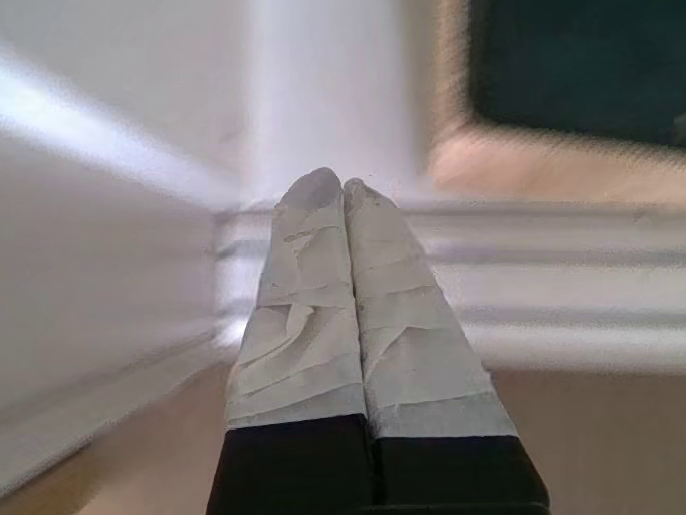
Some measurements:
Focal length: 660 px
camera depth of the spot at <514, 345>: 458 mm
the spot at <156, 291> distance from lens: 300 mm
distance camera to the spot at <95, 212>: 238 mm
camera range to the spot at <273, 80>: 448 mm
the spot at <410, 1>/the spot at <63, 345> farther from lens: the spot at <410, 1>
the spot at <621, 11> distance from lens: 402 mm
